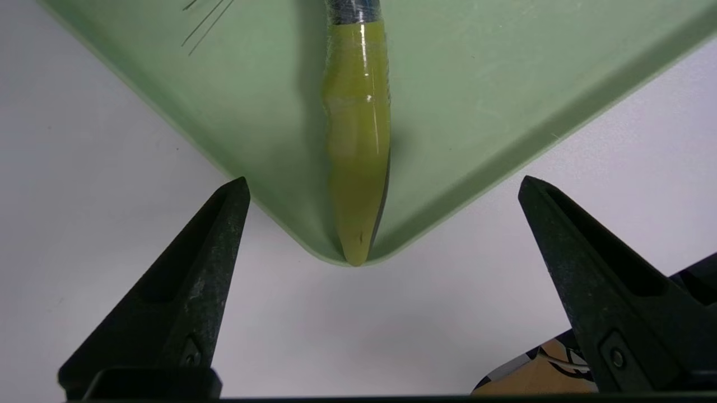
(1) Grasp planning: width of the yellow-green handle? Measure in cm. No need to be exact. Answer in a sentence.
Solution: I'd say 3 centimeters.
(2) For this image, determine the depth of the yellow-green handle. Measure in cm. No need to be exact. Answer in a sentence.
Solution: It's 14 centimeters away.
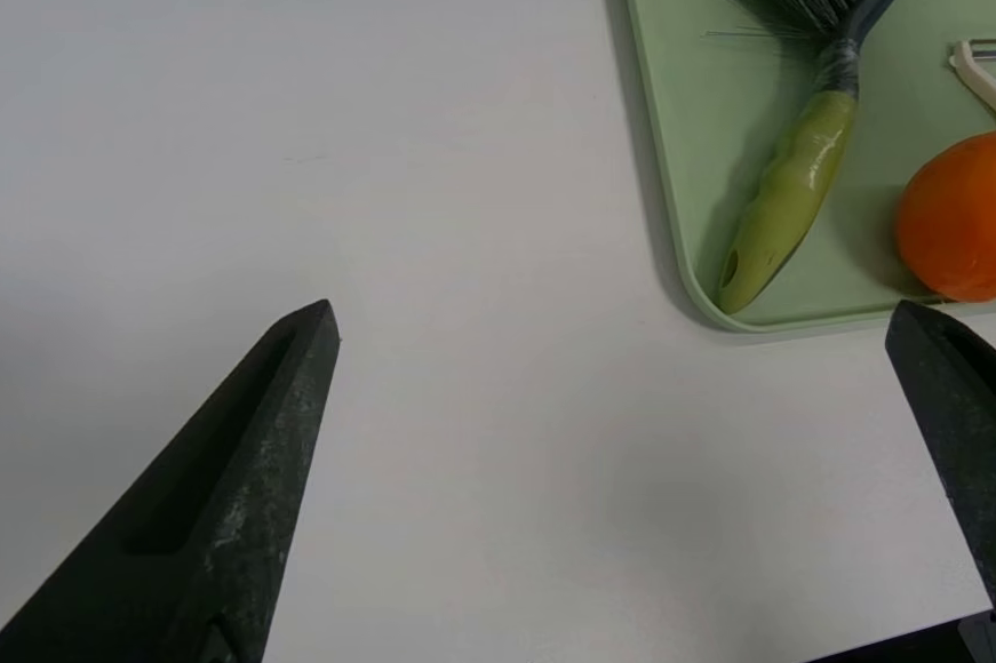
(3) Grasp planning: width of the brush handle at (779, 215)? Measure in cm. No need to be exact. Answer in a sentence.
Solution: I'd say 3 centimeters.
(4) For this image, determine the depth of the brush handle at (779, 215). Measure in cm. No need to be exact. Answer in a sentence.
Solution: It's 32 centimeters away.
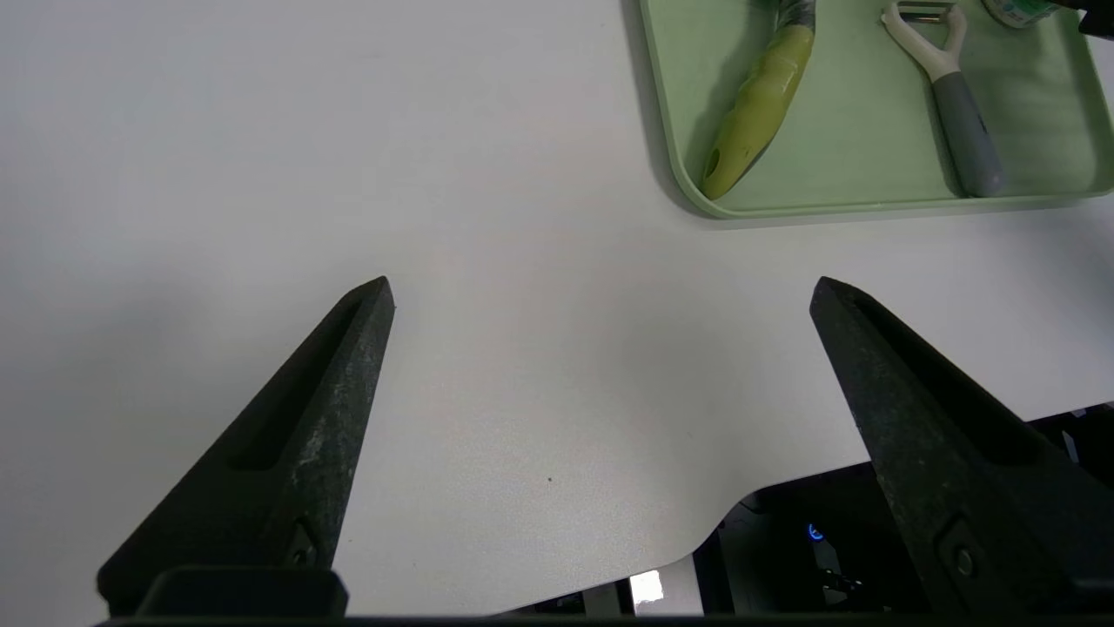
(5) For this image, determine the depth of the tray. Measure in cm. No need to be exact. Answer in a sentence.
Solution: It's 35 centimeters away.
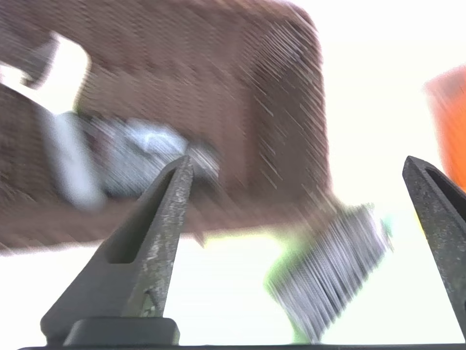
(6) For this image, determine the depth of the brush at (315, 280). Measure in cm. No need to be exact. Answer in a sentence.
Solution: It's 30 centimeters away.
